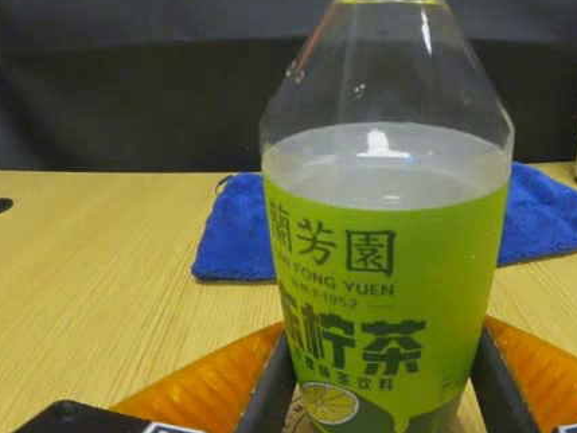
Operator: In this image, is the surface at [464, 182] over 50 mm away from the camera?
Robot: Yes.
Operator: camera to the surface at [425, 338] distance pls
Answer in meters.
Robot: ~0.096 m.
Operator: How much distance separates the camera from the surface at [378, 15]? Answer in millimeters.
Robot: ~82 mm.
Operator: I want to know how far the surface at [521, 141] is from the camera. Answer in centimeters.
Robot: ~45.0 cm.
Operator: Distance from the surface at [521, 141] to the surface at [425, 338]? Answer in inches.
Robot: ~17.7 in.
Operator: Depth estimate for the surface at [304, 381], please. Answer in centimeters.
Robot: ~12.3 cm.
